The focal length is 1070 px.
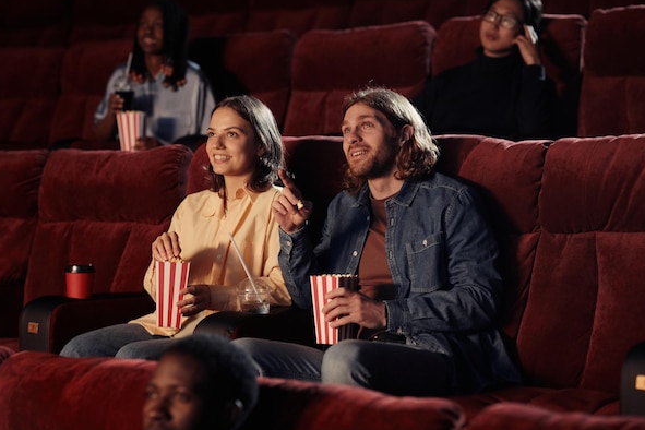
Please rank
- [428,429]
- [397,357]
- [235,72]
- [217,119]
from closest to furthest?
[428,429] < [397,357] < [217,119] < [235,72]

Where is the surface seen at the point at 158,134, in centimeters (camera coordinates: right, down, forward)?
(-64, -32, 420)

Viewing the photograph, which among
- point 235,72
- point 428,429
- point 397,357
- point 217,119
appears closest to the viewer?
point 428,429

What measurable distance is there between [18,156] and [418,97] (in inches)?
55.0

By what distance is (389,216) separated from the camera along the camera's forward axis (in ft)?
8.50

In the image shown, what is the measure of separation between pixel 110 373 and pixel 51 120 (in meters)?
3.05

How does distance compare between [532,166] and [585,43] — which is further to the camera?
[585,43]

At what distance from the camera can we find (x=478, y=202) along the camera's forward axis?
253 cm

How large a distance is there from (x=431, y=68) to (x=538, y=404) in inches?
80.5

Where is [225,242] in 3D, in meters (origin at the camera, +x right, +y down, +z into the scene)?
(-0.26, 0.07, 2.82)

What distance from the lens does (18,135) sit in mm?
4944

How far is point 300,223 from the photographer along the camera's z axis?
2.58 meters

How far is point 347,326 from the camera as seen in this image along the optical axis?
240 centimetres

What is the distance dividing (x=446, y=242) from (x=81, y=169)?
1.32 meters

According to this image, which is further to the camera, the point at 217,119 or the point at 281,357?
the point at 217,119

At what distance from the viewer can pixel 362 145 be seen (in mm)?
2604

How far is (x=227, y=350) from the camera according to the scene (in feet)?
5.79

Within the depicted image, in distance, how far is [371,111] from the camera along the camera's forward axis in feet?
8.62

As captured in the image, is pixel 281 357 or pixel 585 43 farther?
pixel 585 43

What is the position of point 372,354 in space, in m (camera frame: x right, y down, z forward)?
(0.10, 0.29, 2.21)

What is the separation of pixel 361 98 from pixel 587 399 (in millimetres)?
918

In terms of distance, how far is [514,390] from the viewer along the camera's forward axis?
236cm

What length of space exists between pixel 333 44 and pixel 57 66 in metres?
1.47
